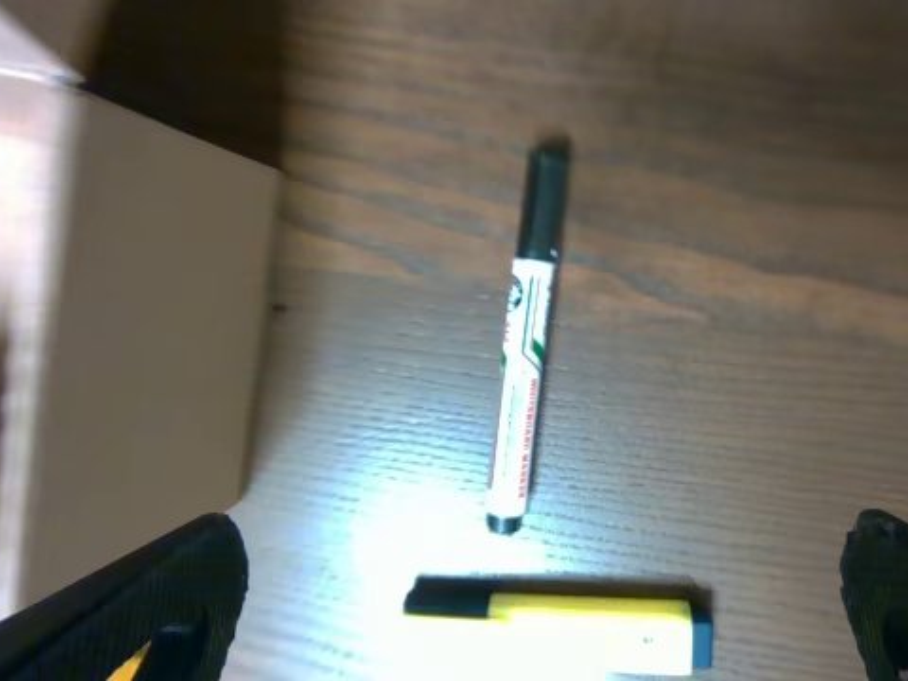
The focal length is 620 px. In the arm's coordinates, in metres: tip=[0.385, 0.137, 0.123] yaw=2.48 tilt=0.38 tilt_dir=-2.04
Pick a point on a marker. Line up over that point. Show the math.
Marker: pixel (534, 265)
Spot straight below the gripper: (567, 410)
Offset right in the image ≈ -0.012 m
Offset up in the image ≈ 0.053 m
Image right, in the arm's axes = (cos(yaw), sin(yaw)) = (cos(2.48), sin(2.48)) = (-0.789, 0.614)
Image up, in the arm's axes = (-sin(yaw), cos(yaw)) = (-0.614, -0.789)
Move = offset right × image right + offset up × image up = -0.012 × (-0.789, 0.614) + 0.053 × (-0.614, -0.789) = (-0.023, -0.049) m
Goal = tip + move = (0.385, 0.137) + (-0.023, -0.049) = (0.362, 0.088) m
Length of the move = √((-0.023)² + (-0.049)²) = 0.054 m
Already lined up (within 0.02 m)? 0.054 ≥ 0.02, so no
